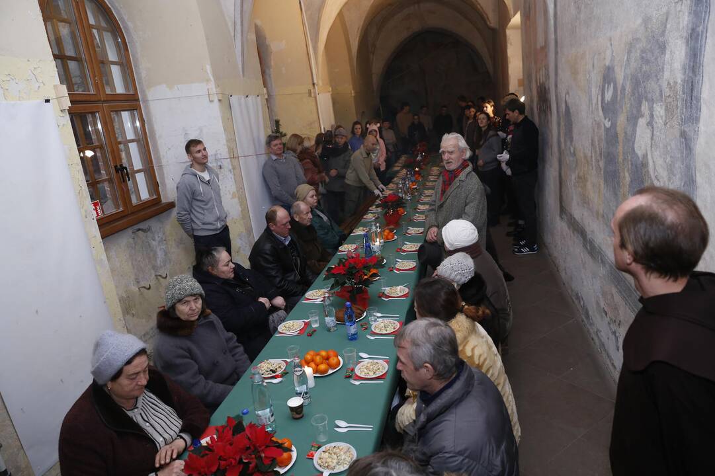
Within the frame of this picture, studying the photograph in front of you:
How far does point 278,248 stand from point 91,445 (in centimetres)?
274

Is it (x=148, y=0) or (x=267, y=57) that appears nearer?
(x=148, y=0)

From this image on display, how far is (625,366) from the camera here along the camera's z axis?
5.01 feet

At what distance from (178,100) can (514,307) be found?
17.2 ft

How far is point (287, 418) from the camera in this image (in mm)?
2592

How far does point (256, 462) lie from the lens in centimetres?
201

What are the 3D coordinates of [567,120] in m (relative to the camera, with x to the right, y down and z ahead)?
(2.25, -1.26, 5.12)

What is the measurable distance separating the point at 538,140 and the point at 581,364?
12.2 ft

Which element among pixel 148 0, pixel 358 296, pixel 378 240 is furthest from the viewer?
pixel 148 0

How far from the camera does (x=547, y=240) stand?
272 inches

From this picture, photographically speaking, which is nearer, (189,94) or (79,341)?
(79,341)

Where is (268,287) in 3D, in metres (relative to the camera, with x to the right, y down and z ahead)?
(-0.89, 0.50, 4.77)

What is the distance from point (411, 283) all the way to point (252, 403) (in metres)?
1.90

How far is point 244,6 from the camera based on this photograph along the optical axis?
305 inches

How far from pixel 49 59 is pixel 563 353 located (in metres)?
5.06

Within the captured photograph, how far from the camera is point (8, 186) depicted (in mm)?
3354

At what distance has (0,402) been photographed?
3.16 m

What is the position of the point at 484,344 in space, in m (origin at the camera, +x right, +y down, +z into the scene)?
(0.75, 0.63, 2.81)

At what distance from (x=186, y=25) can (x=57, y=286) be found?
428 cm

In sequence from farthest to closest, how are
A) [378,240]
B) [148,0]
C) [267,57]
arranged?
1. [267,57]
2. [148,0]
3. [378,240]

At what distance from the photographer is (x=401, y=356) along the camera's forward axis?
222 centimetres

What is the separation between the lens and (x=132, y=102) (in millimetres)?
6438

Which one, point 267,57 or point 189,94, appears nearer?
point 189,94
